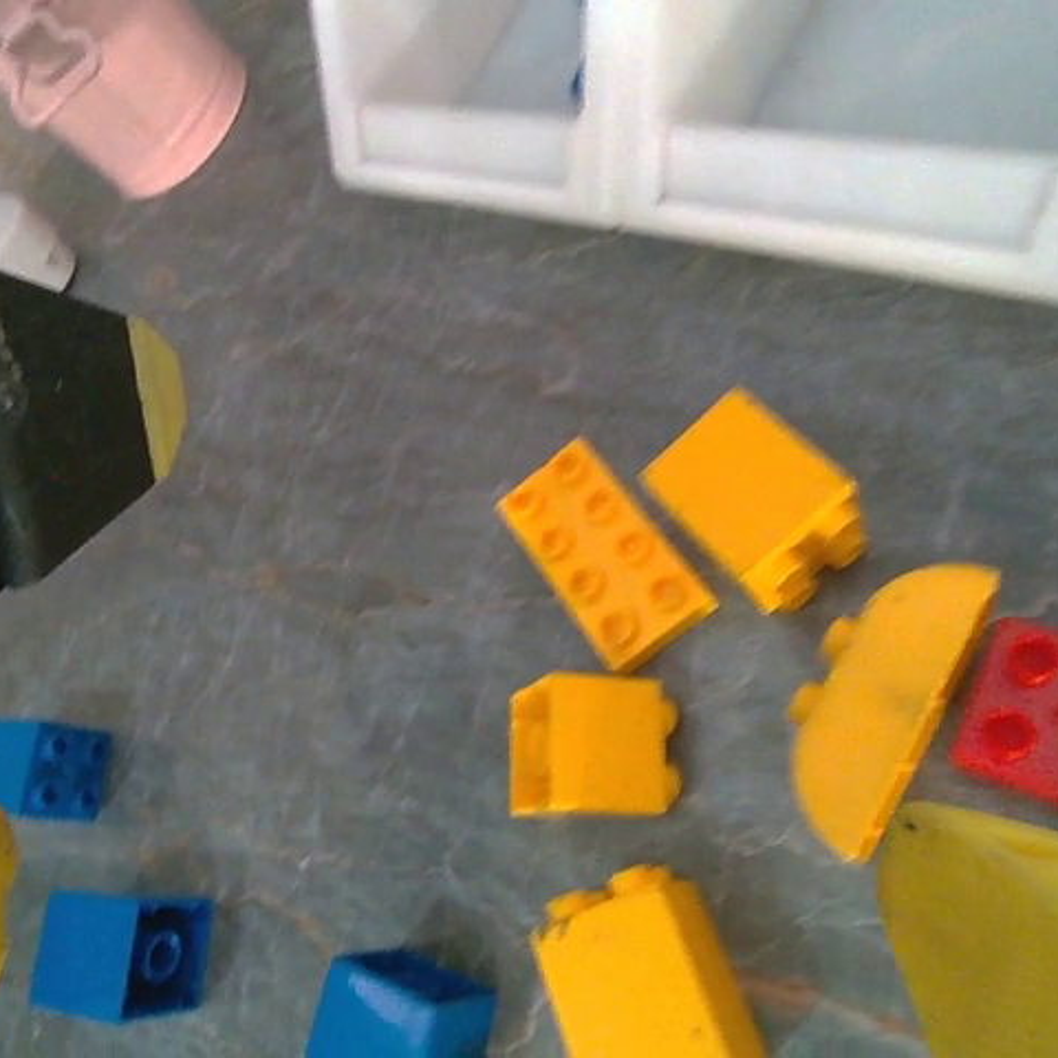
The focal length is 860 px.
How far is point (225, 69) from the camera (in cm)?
42.0
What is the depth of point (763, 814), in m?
0.203
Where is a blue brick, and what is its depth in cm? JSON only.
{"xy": [404, 1015], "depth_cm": 19.5}
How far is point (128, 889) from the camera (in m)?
0.288
